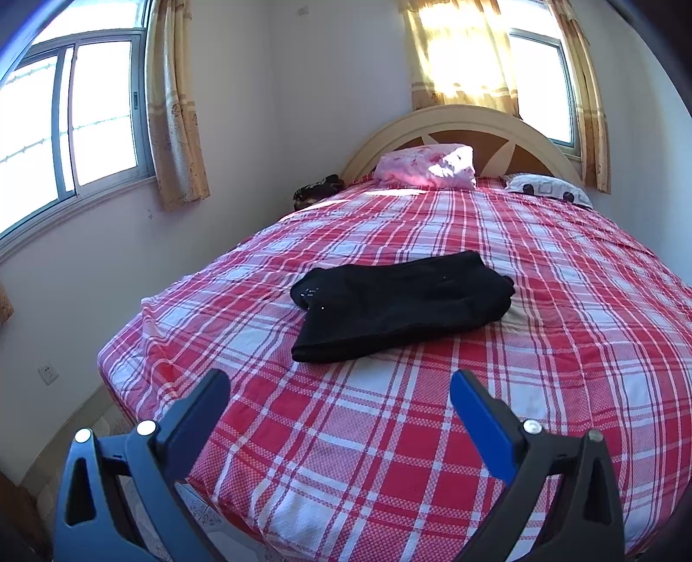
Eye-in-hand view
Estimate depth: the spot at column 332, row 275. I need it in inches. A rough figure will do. 14 in
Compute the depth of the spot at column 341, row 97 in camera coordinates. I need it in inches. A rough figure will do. 63 in
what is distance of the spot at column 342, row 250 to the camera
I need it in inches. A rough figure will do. 22 in
